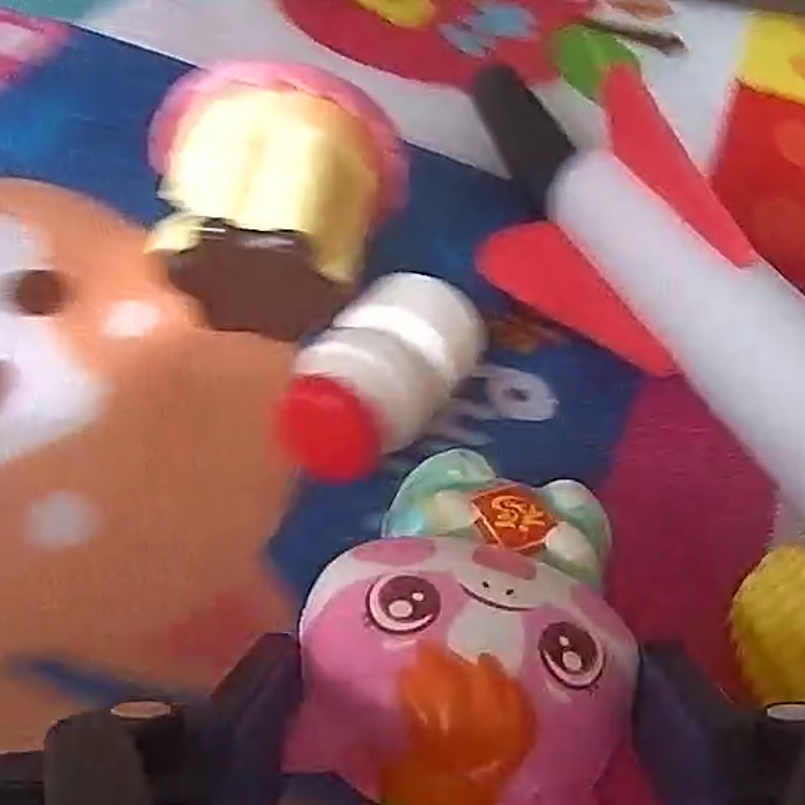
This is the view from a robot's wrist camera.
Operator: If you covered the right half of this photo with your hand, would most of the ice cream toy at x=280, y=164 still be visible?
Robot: yes
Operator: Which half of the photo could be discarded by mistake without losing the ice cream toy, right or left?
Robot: right
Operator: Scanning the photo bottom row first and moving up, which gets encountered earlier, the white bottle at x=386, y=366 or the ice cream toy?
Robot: the white bottle
